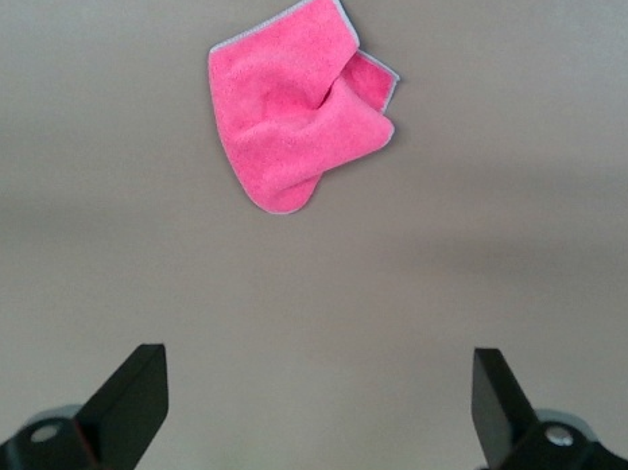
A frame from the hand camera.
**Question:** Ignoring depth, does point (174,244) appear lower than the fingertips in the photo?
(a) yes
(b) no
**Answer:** (b) no

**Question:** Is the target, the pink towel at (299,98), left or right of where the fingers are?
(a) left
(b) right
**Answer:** (a) left

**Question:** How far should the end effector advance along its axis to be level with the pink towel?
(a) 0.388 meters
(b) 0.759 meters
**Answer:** (a) 0.388 meters

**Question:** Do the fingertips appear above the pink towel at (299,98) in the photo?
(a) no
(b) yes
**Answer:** (a) no

